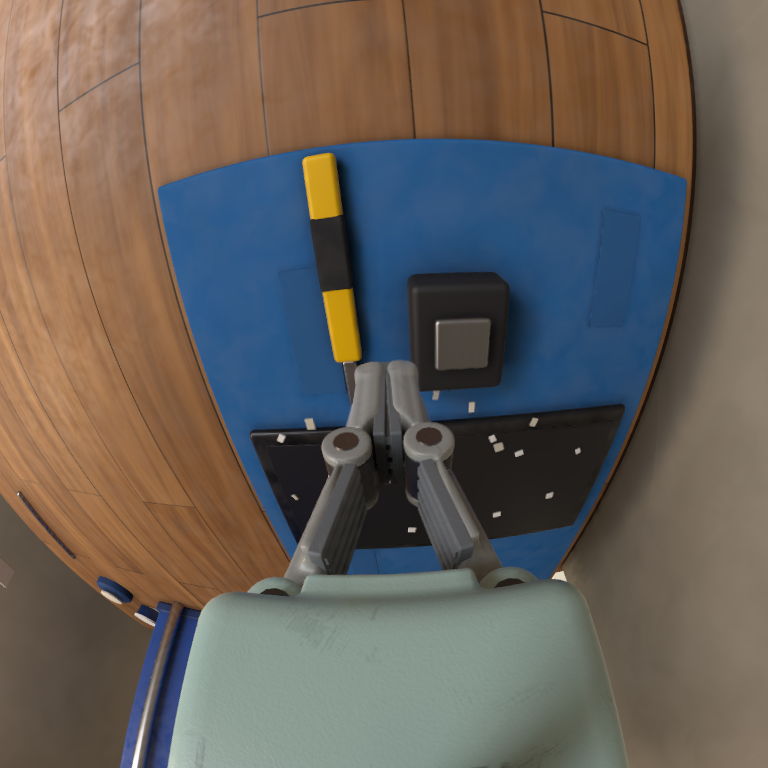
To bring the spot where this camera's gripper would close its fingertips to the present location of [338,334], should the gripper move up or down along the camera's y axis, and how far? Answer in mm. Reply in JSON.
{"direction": "up", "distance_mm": 56}

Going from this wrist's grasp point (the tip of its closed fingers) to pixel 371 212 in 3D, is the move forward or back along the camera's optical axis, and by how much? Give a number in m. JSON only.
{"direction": "forward", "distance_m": 0.144}

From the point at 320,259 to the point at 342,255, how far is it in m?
0.020

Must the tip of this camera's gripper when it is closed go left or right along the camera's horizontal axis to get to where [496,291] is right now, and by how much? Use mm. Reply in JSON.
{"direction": "right", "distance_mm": 95}

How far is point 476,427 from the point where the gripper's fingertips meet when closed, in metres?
0.282

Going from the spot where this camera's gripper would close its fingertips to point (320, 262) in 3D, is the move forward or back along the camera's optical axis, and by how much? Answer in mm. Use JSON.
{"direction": "forward", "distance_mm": 154}

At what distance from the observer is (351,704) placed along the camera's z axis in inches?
1.34

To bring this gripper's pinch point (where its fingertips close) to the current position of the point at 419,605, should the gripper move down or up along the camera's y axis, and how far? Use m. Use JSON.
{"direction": "down", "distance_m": 0.027}

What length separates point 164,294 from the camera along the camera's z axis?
0.321 meters

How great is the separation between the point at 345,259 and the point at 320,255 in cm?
2.2

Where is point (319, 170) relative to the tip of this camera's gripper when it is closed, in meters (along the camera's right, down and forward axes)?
(-0.055, -0.184, 0.111)

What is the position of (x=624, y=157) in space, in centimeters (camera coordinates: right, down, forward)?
(24.2, -22.8, 24.0)

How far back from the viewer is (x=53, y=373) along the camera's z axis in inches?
14.64

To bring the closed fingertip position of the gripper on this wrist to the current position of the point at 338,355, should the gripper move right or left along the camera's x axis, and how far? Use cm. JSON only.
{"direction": "left", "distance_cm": 4.7}

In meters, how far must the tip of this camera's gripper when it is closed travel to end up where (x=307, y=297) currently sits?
0.217

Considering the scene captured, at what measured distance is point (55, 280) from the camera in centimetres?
29.6

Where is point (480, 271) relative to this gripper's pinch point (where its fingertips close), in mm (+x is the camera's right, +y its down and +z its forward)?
(89, -114, 172)

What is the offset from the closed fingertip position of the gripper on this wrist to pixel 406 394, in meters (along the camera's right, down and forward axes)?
(0.006, -0.005, -0.017)

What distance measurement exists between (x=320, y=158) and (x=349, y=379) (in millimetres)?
217

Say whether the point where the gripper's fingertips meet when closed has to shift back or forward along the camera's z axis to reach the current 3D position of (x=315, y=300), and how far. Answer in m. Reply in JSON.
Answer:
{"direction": "forward", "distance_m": 0.185}
